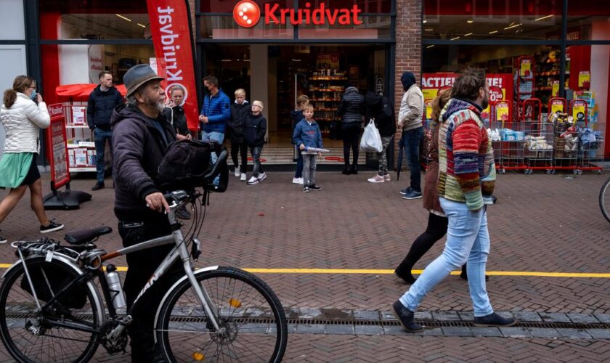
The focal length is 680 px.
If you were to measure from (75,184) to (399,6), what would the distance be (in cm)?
675

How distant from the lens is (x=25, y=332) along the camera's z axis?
441cm

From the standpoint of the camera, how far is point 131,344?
4289 mm

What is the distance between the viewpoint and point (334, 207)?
382 inches

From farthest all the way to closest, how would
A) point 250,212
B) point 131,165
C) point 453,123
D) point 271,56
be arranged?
point 271,56
point 250,212
point 453,123
point 131,165

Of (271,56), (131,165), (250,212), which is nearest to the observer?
(131,165)

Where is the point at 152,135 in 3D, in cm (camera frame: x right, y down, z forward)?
(-95, -29, 420)

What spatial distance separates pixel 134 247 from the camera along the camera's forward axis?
13.2 feet

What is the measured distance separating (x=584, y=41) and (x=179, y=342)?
11797 millimetres

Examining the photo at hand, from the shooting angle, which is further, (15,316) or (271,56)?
(271,56)

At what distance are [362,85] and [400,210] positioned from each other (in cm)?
690

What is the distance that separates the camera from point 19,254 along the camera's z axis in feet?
13.6

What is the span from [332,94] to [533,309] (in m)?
12.1

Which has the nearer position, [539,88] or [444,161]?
[444,161]

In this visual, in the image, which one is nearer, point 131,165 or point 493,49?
point 131,165

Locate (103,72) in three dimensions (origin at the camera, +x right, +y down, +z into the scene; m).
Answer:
(-3.57, -1.93, 12.01)

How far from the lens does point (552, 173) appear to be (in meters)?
12.7

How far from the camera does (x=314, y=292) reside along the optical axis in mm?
5930

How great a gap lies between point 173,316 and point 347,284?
244cm

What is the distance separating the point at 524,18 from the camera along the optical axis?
13242 mm

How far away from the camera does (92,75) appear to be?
1313 centimetres

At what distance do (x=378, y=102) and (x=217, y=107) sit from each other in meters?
2.81

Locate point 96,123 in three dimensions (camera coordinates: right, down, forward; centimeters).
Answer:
(-341, -95, 1112)
